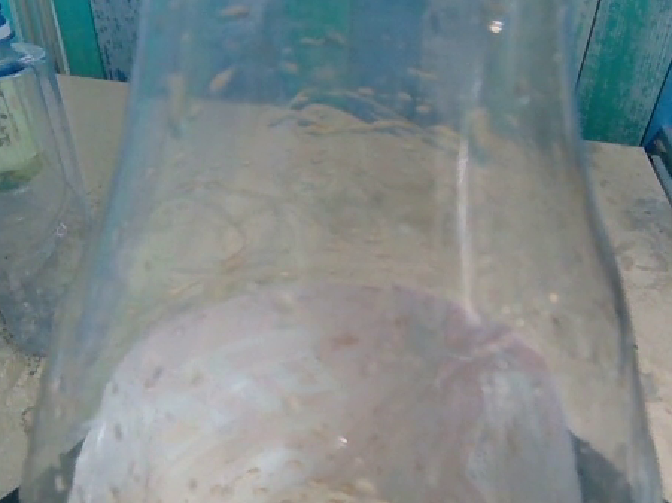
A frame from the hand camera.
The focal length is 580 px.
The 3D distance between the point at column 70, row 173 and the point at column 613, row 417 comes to 29.2 centimeters.
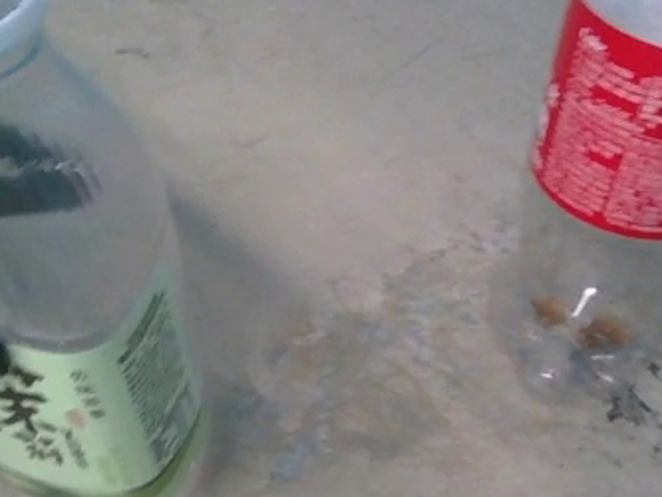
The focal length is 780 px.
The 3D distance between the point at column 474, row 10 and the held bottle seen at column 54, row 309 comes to 43.2 centimeters.
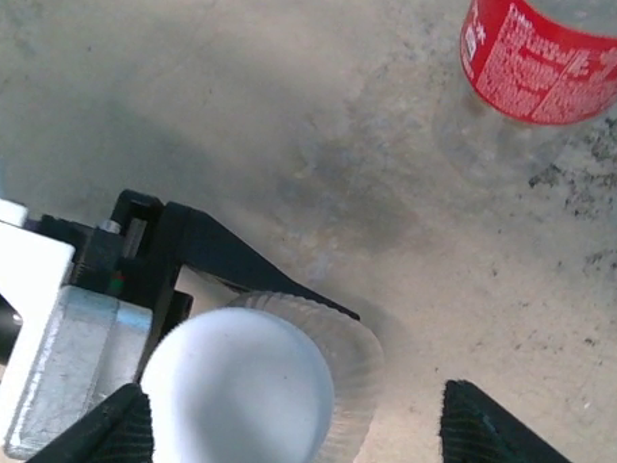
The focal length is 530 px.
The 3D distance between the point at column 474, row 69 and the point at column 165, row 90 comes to 21.6 centimeters.
